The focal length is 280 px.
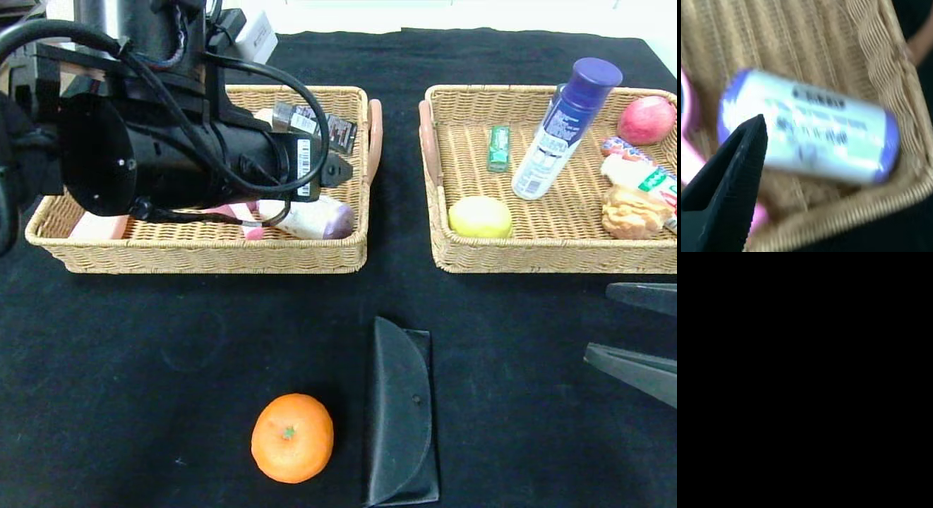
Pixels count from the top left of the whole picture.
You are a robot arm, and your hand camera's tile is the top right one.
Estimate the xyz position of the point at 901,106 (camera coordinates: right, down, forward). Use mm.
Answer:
(72, -15, 204)

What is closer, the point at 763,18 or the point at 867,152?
the point at 867,152

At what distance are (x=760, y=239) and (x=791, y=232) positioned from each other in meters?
0.02

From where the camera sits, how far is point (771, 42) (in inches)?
10.02

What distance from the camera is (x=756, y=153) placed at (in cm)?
11.1

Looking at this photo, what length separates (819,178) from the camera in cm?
23.9

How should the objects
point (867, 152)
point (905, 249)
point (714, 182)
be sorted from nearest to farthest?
point (714, 182) < point (867, 152) < point (905, 249)

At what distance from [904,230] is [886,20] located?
17.3cm

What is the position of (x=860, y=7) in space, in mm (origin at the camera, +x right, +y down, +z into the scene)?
(46, -103, 238)

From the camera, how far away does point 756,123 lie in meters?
0.12

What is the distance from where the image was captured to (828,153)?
0.599ft

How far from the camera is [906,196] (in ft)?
0.59

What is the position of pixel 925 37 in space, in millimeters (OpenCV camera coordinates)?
(75, -56, 169)

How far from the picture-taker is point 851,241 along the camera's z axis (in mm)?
231

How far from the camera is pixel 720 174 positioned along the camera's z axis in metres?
0.09

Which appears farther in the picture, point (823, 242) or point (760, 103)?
point (823, 242)

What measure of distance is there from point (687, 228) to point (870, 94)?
0.670 ft

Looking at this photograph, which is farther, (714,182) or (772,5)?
(772,5)

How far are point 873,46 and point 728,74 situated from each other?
0.412 ft

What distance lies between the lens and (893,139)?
7.28 inches

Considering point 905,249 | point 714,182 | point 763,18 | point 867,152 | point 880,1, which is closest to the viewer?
point 714,182

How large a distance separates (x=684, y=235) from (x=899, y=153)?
16.4 centimetres

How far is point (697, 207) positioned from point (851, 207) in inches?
4.70
